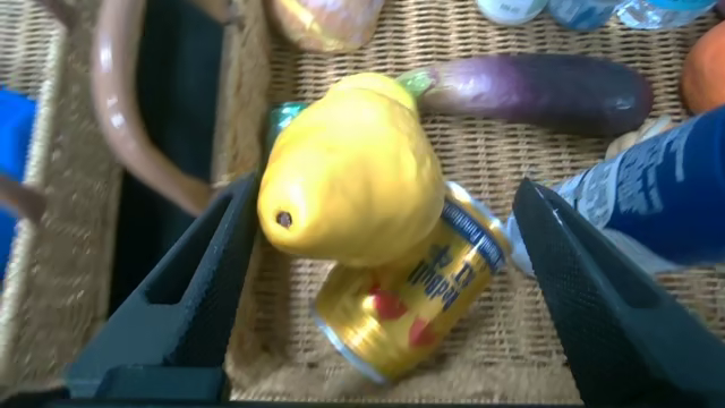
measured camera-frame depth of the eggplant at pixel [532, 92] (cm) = 21.6
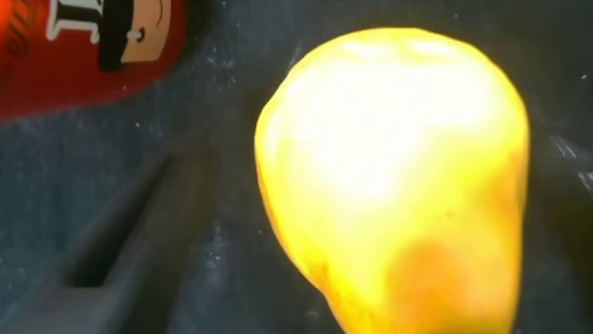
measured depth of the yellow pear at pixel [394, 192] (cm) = 8.0
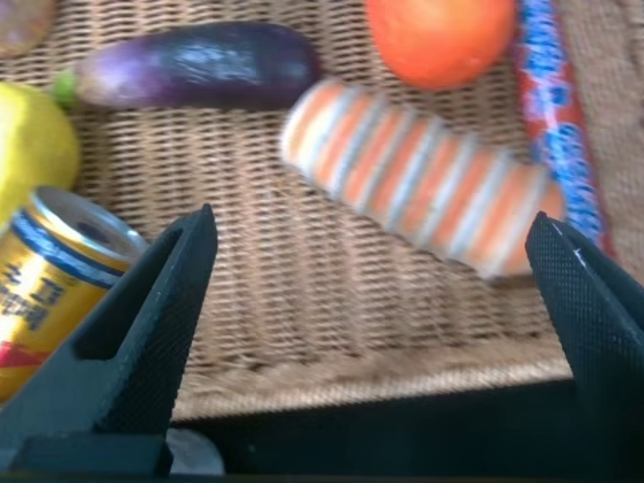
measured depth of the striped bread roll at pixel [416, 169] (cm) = 20.7
